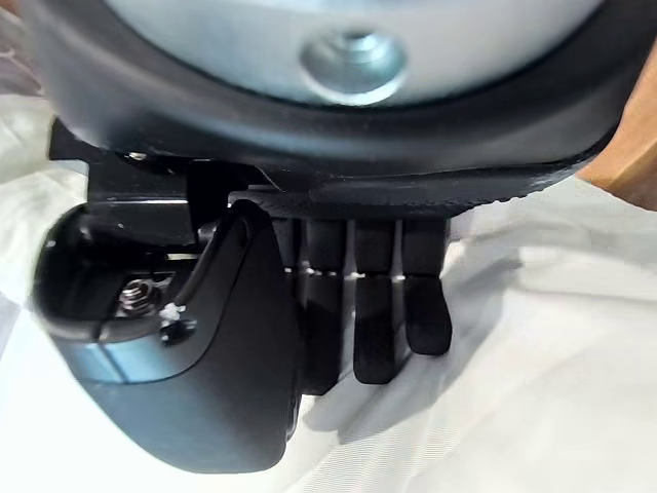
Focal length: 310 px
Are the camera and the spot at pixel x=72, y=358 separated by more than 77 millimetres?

No.

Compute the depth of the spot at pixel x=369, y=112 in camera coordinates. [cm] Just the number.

5.0

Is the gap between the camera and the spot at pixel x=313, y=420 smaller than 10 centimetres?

No.

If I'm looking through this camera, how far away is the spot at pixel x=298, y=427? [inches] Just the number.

5.0

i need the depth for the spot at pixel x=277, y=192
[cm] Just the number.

8.1

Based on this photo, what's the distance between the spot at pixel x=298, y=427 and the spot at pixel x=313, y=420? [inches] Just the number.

0.3

